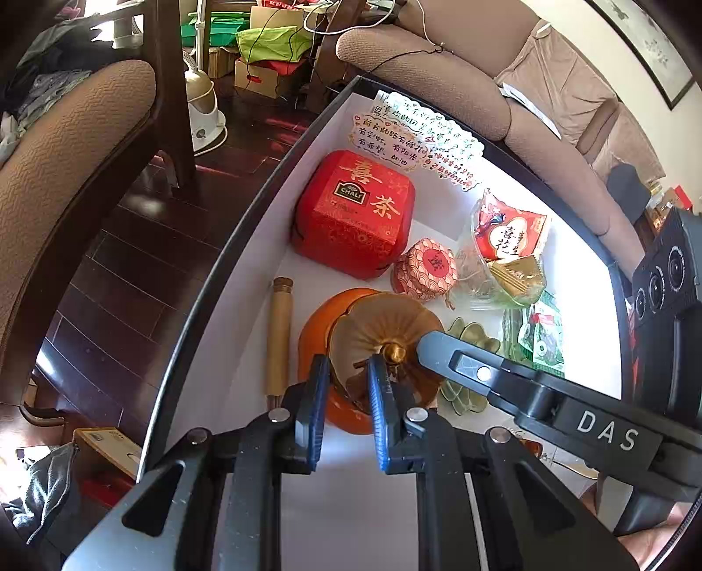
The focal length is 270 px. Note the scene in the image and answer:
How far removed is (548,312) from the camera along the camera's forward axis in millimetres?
249

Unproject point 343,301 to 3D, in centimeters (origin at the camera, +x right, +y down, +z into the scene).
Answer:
(-0.4, 0.4, 14.4)

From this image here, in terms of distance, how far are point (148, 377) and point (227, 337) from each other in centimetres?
53.1

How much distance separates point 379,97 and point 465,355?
0.577 feet

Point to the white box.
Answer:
(246, 273)

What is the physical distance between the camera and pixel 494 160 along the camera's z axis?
17.3 centimetres

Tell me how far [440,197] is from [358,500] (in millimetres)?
256

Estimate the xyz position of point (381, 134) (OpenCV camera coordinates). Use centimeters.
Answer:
(2.4, -12.5, 18.5)

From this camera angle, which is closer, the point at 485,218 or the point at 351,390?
the point at 351,390

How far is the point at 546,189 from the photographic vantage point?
176mm

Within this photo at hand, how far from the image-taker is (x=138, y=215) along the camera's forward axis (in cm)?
55.6

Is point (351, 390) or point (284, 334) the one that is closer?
point (351, 390)

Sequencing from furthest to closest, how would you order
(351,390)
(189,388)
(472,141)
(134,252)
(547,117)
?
(547,117), (134,252), (472,141), (351,390), (189,388)

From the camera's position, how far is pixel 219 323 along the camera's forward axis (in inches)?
3.68

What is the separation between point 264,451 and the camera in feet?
0.197

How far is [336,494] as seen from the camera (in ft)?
0.501

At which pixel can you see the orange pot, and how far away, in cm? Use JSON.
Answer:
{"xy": [320, 333], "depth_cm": 13.6}

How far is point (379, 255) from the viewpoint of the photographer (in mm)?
176

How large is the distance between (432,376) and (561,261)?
0.228 m
